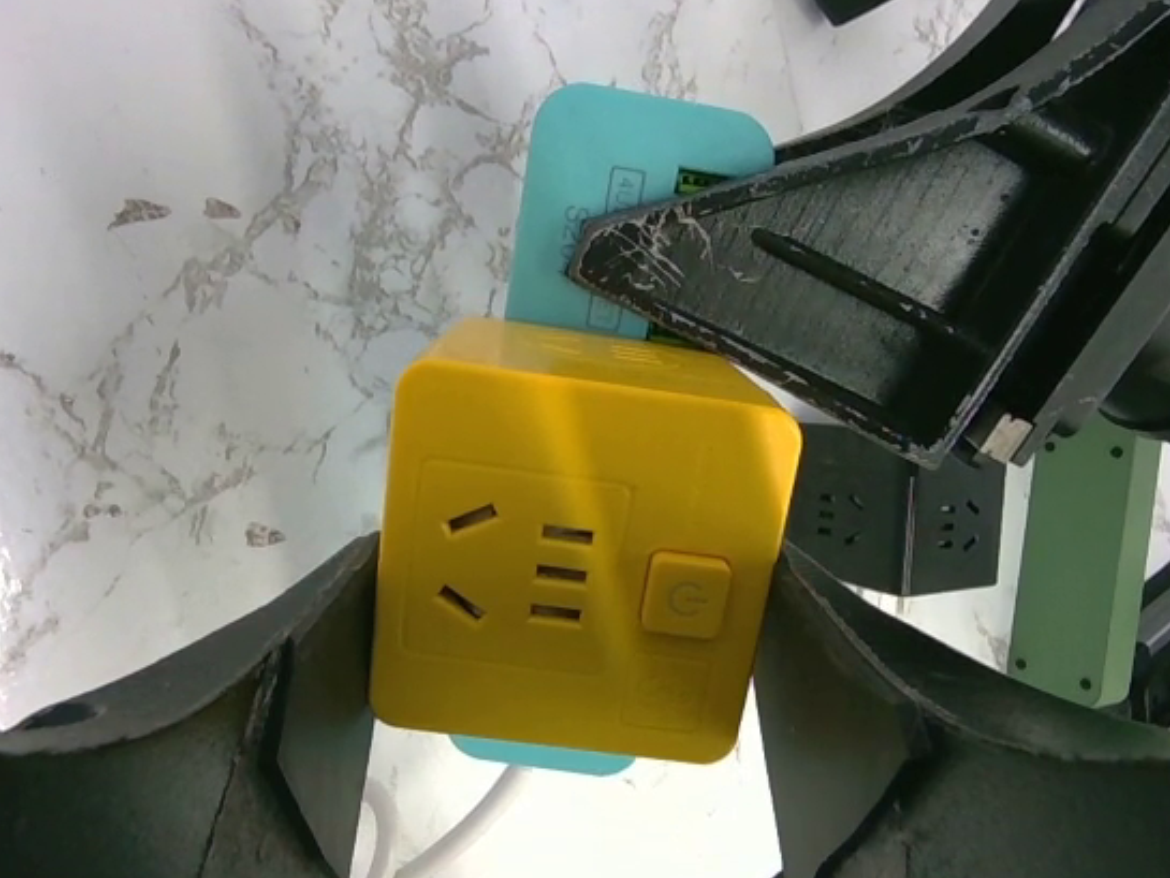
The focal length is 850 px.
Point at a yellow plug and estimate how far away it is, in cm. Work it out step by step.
Location: (589, 486)
Endpoints: (384, 515), (774, 565)
Size in the image = sqrt((774 - 384)^2 + (565 - 515)^2) = 393 px
Real size: about 5.7 cm
Depth = focal length * real size / size in the image = 850 * 5.7 / 393 = 12.3 cm
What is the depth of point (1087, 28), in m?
0.146
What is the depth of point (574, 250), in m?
0.165
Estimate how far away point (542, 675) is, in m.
0.126
